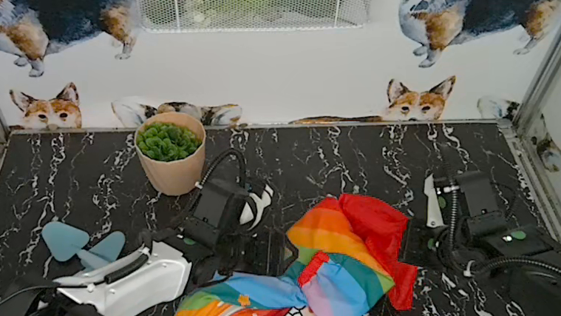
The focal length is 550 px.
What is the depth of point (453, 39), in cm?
112.5
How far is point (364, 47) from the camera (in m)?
1.143
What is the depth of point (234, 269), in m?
0.801
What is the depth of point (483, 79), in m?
1.196
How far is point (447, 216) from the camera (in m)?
0.696
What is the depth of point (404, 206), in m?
1.104
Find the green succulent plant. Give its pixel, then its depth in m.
(161, 142), 1.040 m
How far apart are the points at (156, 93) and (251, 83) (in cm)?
21.3
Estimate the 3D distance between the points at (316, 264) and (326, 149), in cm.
34.0
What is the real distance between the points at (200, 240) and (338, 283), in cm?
31.5
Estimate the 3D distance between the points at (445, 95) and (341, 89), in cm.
23.4
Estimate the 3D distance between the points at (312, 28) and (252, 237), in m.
0.379
